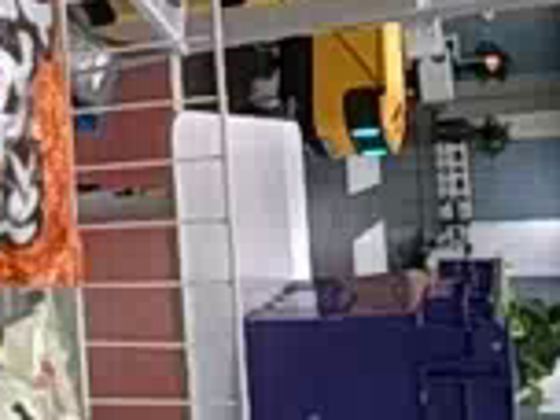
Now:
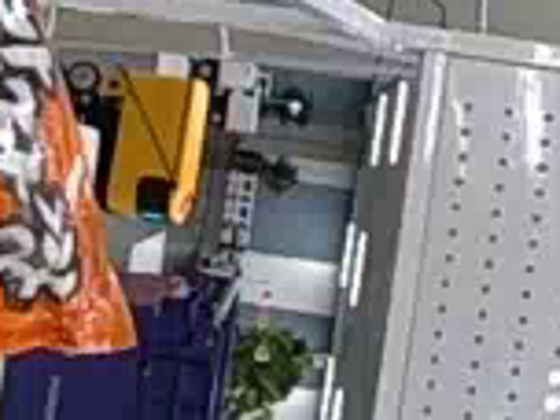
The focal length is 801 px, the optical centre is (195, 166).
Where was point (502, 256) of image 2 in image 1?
out of view
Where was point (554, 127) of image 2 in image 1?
out of view
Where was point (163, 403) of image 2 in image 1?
out of view
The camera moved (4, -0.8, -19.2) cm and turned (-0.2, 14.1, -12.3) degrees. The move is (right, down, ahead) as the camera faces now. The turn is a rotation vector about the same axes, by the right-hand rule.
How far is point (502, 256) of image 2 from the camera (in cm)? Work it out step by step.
In image 1: out of view, so can't triangulate
Depth: about 50.2 cm
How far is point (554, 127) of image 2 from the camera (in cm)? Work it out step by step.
In image 1: out of view, so can't triangulate
Depth: about 50.2 cm
